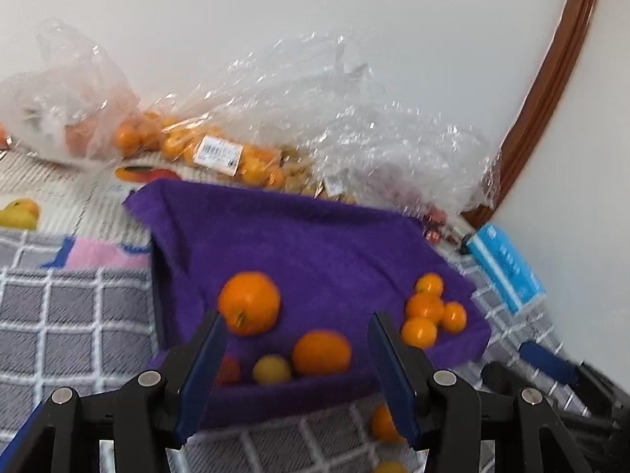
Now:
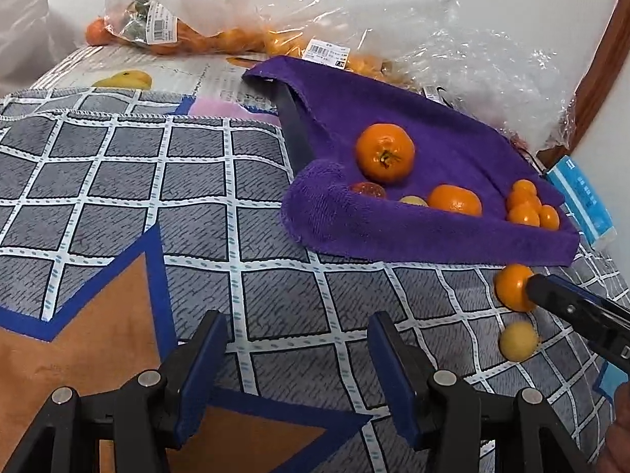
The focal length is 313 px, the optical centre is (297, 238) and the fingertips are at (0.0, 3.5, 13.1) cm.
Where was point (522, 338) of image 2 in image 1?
out of view
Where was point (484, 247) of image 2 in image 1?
[355, 391]
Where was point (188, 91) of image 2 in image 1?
[70, 228]
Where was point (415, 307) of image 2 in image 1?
[269, 467]
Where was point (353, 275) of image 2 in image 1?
[208, 444]
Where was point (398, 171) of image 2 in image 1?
[260, 327]
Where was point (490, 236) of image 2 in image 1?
[363, 384]
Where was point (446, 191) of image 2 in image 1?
[311, 343]
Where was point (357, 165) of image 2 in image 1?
[222, 320]
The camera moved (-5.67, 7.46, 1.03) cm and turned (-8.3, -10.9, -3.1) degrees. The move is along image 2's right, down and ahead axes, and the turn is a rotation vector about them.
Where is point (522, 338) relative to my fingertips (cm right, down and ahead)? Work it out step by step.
In image 1: out of view, so can't triangulate
Estimated depth ≈ 14.3 cm
Right of the camera ≈ 13.4 cm
Down from the camera ≈ 6.0 cm
Offset = (right, down, depth) − fingertips = (13.4, 6.0, 14.3) − (0.0, 3.5, 13.1) = (13.4, 2.5, 1.2) cm
Between the fingers? no
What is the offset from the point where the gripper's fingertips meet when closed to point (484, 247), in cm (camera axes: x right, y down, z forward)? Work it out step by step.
In image 1: (355, 391)
Lens distortion: too large to triangulate
Estimated depth ≈ 18.9 cm
Right of the camera ≈ 13.0 cm
Down from the camera ≈ 0.7 cm
Offset = (right, down, depth) − fingertips = (13.0, 0.7, 18.9) − (0.0, 3.5, 13.1) = (13.0, -2.8, 5.8) cm
Between the fingers? no
